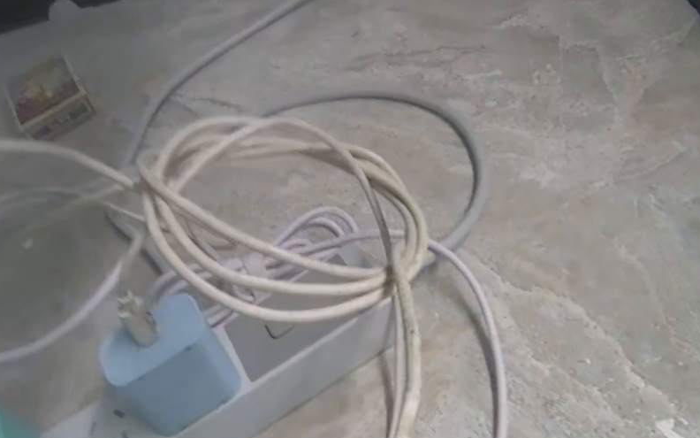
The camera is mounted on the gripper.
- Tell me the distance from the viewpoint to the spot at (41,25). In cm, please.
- I'd estimate 65.0 centimetres.
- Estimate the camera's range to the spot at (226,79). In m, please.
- About 0.487 metres.
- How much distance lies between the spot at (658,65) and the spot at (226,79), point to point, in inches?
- ~11.9 inches
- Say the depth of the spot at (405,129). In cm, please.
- The spot at (405,129) sits about 39.2 centimetres away.
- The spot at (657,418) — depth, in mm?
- The depth is 235 millimetres.
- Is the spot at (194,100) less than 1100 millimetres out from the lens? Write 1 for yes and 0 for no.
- 1
